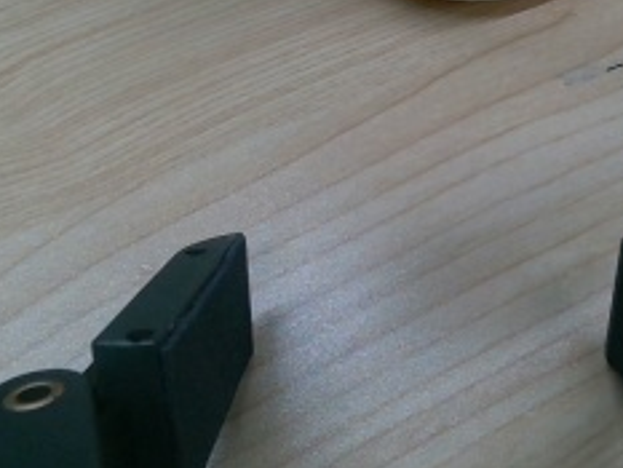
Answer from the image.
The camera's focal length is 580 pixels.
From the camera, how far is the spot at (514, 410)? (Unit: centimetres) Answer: 9.9 cm
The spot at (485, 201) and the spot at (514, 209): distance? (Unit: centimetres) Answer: 0.6 cm
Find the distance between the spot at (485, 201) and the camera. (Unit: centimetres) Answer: 12.1 cm
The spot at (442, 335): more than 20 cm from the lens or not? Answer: No
